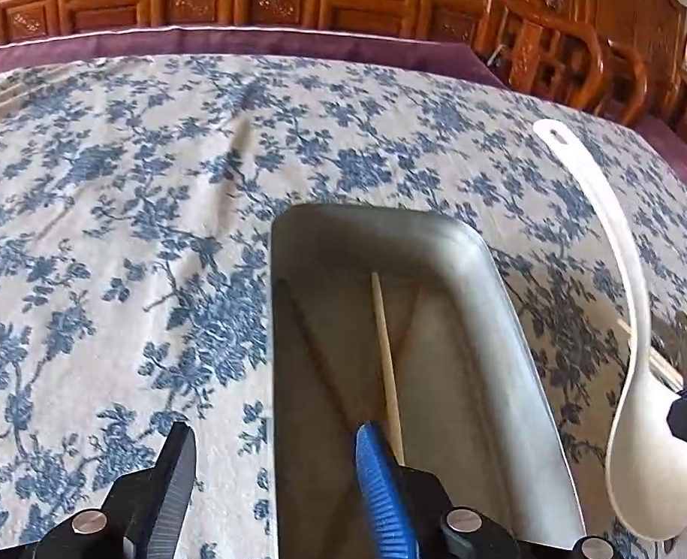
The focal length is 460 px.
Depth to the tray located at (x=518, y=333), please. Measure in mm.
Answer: ~213 millimetres.
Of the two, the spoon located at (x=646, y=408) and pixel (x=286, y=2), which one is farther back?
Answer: Pixel (x=286, y=2).
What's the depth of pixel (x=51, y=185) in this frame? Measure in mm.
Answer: ~315 millimetres.
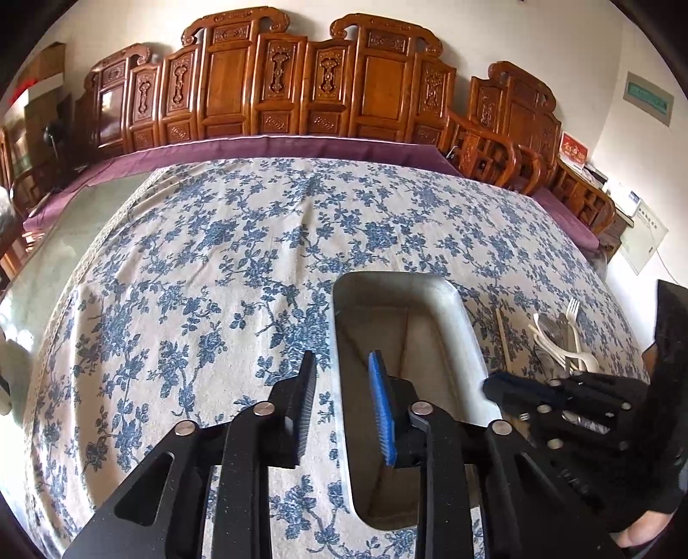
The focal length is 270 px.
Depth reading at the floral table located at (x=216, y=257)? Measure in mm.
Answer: ~304 millimetres.
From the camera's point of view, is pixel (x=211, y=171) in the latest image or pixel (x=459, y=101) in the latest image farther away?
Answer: Pixel (x=459, y=101) in the latest image.
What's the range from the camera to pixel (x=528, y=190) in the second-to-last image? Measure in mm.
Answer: ~426 millimetres.
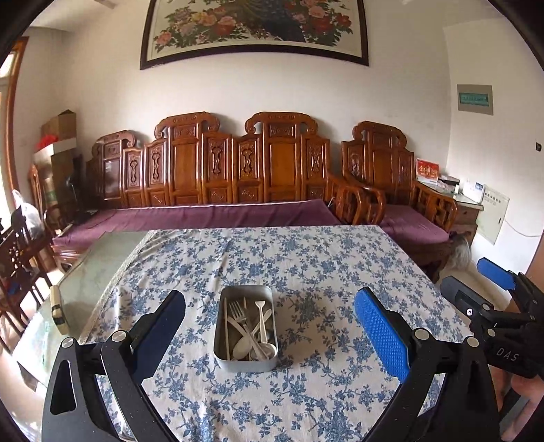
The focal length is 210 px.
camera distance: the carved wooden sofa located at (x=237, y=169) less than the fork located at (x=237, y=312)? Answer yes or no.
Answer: No.
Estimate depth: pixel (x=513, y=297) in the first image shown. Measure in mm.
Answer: ~310 millimetres.
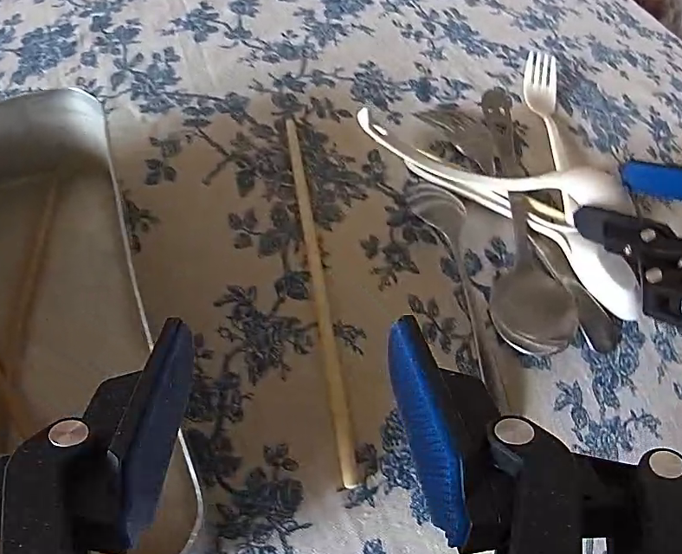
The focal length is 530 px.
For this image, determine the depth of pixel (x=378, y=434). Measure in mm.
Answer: ~204 millimetres.
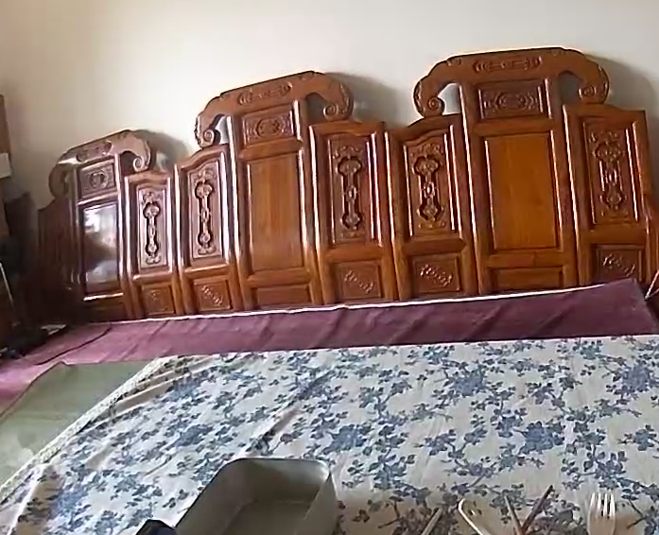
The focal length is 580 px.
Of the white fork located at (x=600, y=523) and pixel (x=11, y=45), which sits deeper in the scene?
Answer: Pixel (x=11, y=45).
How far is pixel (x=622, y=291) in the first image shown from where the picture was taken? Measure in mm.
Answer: ~348 millimetres.
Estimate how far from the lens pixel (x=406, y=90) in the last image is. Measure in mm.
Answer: ~1601 millimetres.
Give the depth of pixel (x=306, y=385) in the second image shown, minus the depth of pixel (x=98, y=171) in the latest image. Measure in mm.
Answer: -1877 millimetres.
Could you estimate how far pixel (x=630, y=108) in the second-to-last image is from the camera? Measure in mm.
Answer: ~349 millimetres.
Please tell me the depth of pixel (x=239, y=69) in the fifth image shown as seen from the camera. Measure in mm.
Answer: ~1761 millimetres.
